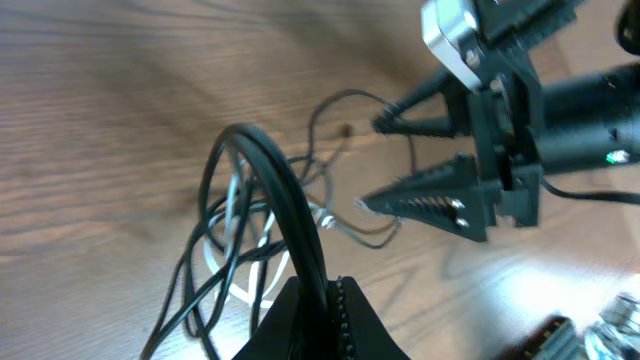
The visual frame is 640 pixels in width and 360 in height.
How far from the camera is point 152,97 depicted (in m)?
0.35

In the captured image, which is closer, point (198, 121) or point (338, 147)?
point (198, 121)

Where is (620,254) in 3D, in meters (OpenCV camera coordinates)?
(0.657, 0.163, 0.709)

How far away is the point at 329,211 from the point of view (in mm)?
418

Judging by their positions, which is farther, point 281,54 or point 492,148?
point 281,54

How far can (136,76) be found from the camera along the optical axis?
1.132 ft

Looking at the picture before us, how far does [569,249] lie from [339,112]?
545 mm

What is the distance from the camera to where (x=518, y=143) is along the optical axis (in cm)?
17.2

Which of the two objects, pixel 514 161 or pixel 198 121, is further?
pixel 198 121

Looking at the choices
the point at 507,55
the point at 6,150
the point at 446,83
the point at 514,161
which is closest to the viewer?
the point at 507,55

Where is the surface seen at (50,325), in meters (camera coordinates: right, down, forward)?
(-0.237, 0.126, 0.280)

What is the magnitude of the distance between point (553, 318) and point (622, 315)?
22.6 cm

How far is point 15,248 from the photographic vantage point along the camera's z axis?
27.8cm

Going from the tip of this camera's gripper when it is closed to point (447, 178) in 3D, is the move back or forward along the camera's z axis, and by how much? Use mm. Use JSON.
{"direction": "forward", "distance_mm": 86}

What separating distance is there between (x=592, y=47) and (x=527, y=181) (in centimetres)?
78.1

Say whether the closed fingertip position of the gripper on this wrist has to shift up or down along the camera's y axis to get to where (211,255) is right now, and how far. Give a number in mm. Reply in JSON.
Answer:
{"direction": "down", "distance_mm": 46}

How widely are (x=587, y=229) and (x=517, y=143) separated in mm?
682

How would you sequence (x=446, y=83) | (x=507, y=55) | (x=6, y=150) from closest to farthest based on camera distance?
(x=507, y=55)
(x=446, y=83)
(x=6, y=150)

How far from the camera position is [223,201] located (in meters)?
0.36

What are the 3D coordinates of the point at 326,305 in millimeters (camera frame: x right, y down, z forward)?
(1, 32, 83)

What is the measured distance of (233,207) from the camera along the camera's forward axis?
36.2cm

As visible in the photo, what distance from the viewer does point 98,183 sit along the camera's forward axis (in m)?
0.31

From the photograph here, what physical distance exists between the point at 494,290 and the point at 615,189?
1.561 feet

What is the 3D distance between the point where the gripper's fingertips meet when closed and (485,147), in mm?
131

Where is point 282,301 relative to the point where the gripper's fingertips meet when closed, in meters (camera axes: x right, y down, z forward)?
(-0.008, -0.005, -0.019)

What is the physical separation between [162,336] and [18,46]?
12.09 inches

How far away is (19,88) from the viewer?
29.9 centimetres
